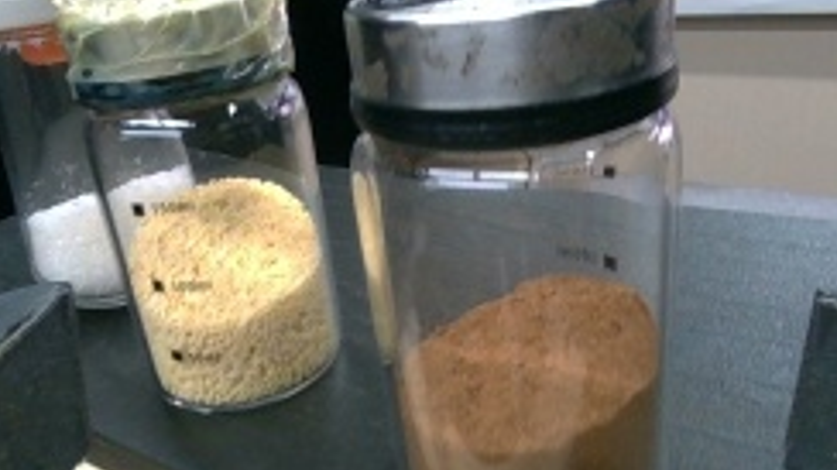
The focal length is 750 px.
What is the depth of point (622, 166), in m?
0.115
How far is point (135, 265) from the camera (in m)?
0.194
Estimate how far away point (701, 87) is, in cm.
147.5
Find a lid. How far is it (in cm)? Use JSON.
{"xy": [512, 53], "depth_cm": 10.5}
